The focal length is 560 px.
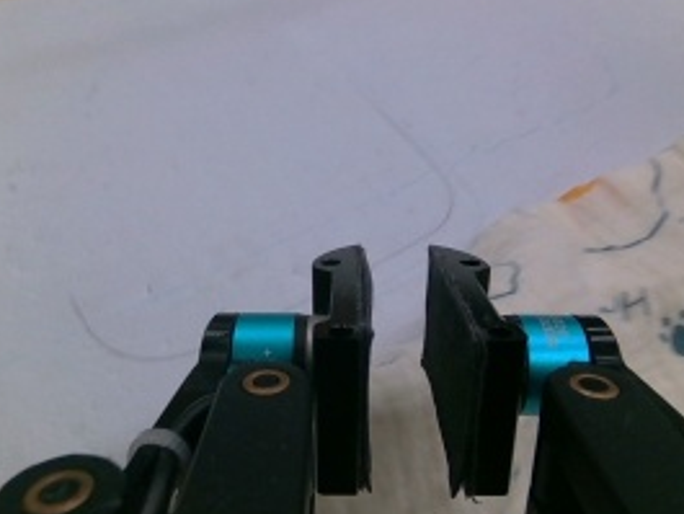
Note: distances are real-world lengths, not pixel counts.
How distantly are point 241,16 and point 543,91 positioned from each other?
15.6cm

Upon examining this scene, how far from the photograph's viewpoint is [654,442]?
0.196 ft

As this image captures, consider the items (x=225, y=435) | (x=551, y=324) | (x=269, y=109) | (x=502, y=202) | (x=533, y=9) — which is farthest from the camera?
(x=533, y=9)

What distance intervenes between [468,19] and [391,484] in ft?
0.842

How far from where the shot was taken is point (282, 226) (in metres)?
0.204

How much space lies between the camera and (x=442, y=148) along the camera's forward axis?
0.789 ft

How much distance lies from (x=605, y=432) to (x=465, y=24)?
0.288m

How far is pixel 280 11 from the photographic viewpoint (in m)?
0.296

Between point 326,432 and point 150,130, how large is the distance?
18.4 cm

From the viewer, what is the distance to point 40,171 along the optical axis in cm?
20.9

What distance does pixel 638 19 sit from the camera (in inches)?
13.05

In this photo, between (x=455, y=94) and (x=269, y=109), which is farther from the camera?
(x=455, y=94)

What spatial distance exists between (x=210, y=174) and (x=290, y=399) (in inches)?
6.45

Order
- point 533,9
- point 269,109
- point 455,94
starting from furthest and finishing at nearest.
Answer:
point 533,9
point 455,94
point 269,109

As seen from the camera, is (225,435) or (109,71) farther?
(109,71)

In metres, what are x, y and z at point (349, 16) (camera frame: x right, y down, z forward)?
(0.004, -0.127, 0.299)

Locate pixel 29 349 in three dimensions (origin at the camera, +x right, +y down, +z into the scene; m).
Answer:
(-0.093, 0.028, 0.164)

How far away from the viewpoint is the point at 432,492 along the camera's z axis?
0.495 ft

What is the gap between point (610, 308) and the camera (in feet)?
0.643

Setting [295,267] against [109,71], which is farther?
[109,71]

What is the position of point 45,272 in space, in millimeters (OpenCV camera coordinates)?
(-97, 5, 181)

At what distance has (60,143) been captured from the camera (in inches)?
8.64

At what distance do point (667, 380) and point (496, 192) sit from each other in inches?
3.61
